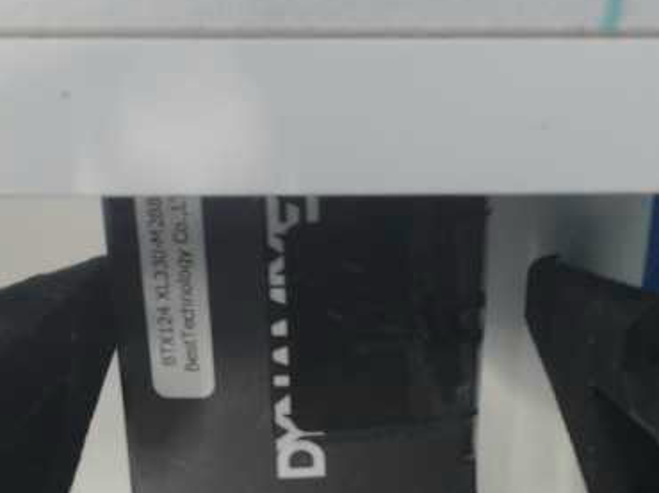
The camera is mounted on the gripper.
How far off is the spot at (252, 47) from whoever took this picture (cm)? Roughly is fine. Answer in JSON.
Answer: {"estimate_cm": 10}
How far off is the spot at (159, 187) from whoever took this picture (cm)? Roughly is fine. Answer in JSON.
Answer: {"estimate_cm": 11}
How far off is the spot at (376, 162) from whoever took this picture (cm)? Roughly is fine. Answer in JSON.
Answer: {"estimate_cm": 11}
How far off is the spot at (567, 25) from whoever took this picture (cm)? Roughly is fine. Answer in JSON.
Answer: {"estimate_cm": 10}
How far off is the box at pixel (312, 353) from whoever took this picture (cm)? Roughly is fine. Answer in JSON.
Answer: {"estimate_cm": 15}
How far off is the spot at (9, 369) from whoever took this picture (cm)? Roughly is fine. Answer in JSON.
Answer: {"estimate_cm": 11}
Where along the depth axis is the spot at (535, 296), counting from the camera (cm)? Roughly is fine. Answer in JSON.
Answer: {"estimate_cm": 15}
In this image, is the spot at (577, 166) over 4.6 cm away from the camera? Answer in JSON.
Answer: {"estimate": true}
